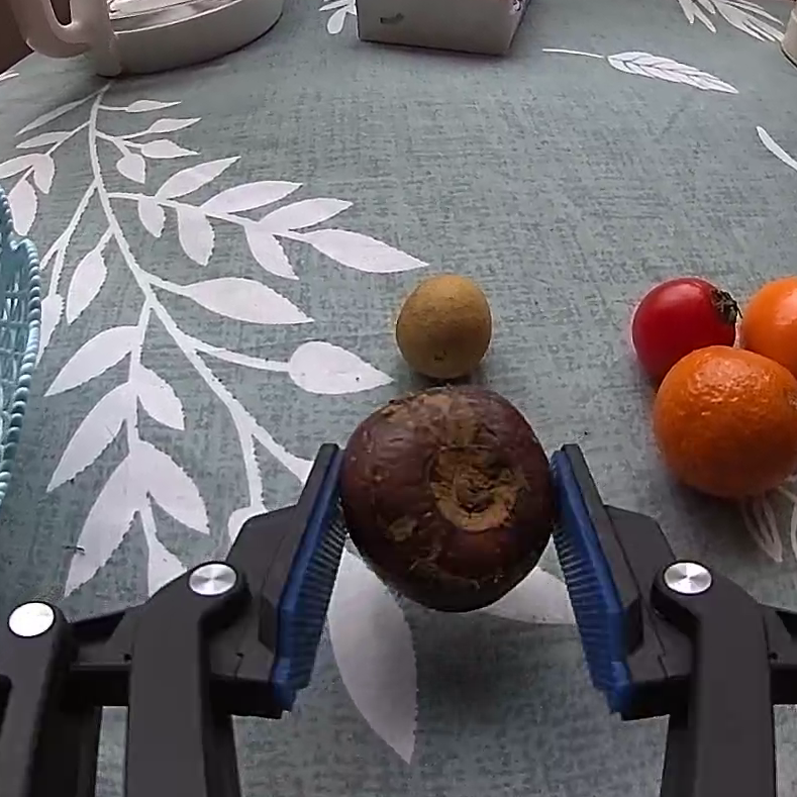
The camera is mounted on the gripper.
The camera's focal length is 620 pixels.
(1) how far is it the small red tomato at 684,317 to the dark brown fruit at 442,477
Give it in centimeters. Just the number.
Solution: 8.8
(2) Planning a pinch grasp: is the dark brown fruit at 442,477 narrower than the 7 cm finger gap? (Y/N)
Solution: Y.
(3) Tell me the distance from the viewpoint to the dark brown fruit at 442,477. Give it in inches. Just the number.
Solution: 4.2
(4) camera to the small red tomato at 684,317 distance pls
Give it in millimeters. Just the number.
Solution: 159
